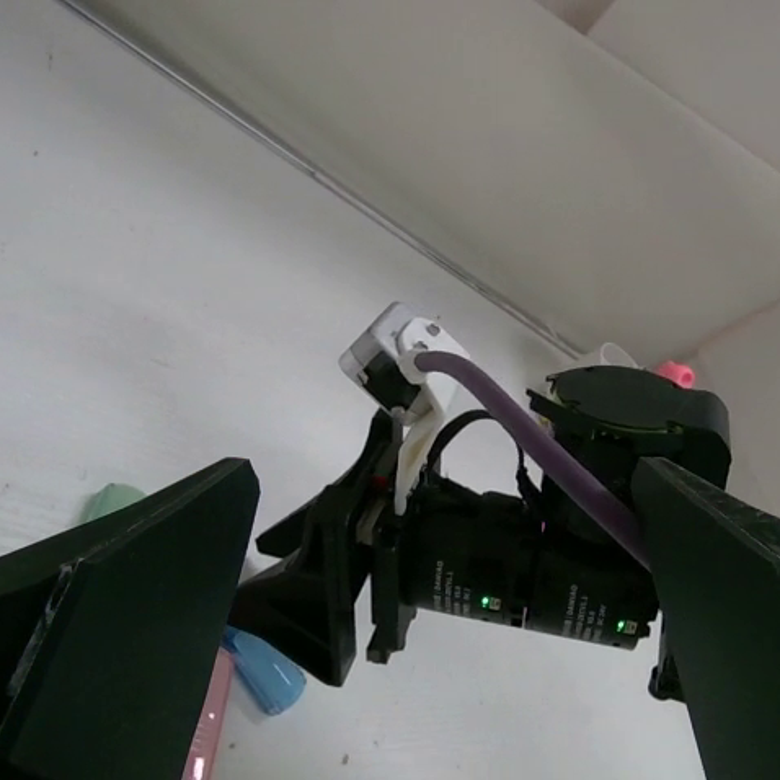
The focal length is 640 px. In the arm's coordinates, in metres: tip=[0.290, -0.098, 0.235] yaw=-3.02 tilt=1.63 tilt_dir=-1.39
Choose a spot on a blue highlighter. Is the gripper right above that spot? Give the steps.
Blue highlighter: at (263, 673)
Spot straight below the gripper: (50, 702)
Error right in the image: about 0.088 m
Error up in the image: about 0.034 m
Image right, in the arm's axes = (cos(yaw), sin(yaw)) = (cos(-3.02), sin(-3.02)) = (-0.993, -0.121)
Image up, in the arm's axes = (-sin(yaw), cos(yaw)) = (0.121, -0.993)
Move = error right * image right + error up * image up = 0.088 * (-0.993, -0.121) + 0.034 * (0.121, -0.993) = (-0.083, -0.044) m
Goal = tip + move = (0.290, -0.098) + (-0.083, -0.044) = (0.207, -0.142) m
Length of the move = sqrt((-0.083)^2 + (-0.044)^2) = 0.094 m
Lined up (within 0.02 m)? 0.094 >= 0.02, so no
